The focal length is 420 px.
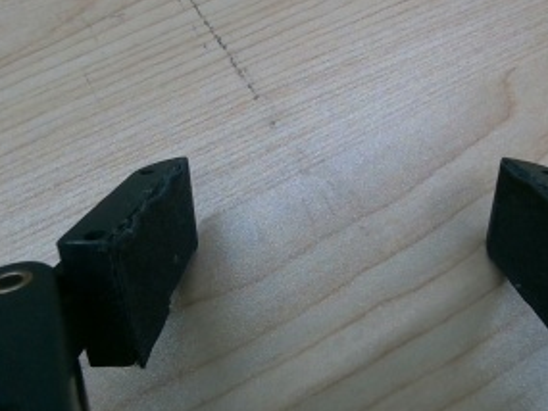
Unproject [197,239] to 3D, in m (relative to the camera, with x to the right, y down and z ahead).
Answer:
(-0.019, 0.008, 0.106)

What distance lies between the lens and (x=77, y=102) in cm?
12.8

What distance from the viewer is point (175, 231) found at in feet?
0.281

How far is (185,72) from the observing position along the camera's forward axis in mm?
130

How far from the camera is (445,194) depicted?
10.8 cm

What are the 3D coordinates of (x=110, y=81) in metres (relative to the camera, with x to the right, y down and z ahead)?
(-0.049, -0.038, 0.130)

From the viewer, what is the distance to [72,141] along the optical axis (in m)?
0.123

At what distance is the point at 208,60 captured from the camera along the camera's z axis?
0.431 ft

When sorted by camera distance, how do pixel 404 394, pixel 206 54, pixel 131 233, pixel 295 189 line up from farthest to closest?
pixel 206 54
pixel 295 189
pixel 404 394
pixel 131 233

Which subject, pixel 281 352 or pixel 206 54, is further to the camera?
pixel 206 54

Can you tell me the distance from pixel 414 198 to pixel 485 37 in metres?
0.065

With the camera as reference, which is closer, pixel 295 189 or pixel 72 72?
pixel 295 189

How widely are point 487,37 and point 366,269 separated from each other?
89 mm

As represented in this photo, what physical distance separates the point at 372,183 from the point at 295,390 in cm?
5.5

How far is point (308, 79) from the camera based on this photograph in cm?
12.6

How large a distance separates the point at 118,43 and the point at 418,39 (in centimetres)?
9.6

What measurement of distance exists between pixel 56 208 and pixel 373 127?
0.088 m

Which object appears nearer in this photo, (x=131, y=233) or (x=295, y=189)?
(x=131, y=233)

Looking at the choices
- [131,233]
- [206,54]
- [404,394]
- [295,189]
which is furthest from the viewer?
[206,54]

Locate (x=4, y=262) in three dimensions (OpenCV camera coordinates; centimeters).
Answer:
(-6.6, 1.4, 11.0)

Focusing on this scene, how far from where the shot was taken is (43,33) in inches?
5.50

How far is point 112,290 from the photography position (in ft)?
0.214
